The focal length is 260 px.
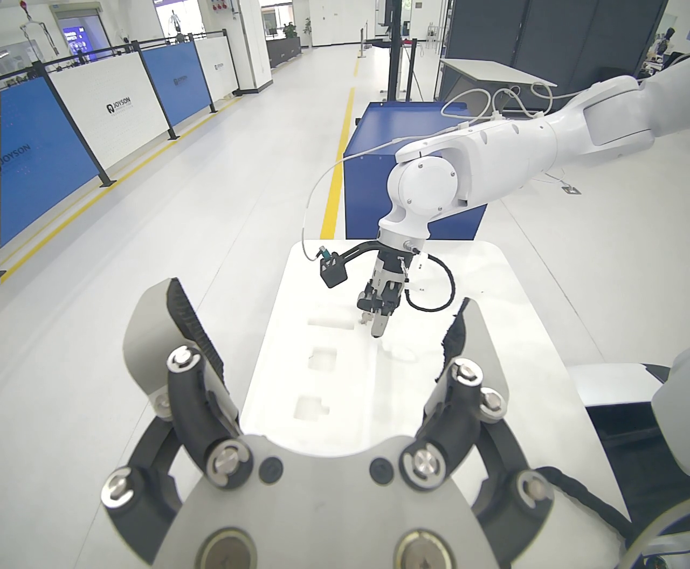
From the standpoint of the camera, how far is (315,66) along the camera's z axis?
6.055 meters

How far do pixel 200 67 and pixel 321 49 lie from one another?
12.700ft

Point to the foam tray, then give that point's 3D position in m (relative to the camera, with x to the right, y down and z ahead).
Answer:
(367,383), at (0.064, 0.161, 0.442)

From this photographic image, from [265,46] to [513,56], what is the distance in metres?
4.790

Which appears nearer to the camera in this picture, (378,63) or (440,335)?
(440,335)

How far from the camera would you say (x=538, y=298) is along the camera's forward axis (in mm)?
1377

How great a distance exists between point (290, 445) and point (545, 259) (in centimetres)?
191.3

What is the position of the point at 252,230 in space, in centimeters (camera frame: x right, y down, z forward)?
(-57.5, -43.9, 191.2)

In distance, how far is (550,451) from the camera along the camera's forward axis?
37.6cm

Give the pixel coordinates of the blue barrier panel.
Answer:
(32, 150)

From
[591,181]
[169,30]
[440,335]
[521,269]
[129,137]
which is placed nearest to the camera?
[440,335]

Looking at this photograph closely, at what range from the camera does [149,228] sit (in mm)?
2038

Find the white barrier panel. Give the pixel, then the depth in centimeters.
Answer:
(129, 108), 294.9 centimeters

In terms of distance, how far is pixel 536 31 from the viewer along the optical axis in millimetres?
2744

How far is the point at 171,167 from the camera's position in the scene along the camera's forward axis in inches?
114.38

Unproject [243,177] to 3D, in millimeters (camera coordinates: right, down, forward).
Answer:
(-861, -1112, 2538)

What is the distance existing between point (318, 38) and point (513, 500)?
874.8cm

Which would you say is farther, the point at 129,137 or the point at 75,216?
the point at 129,137

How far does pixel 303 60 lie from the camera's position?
252.67 inches

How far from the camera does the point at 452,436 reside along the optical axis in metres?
0.067
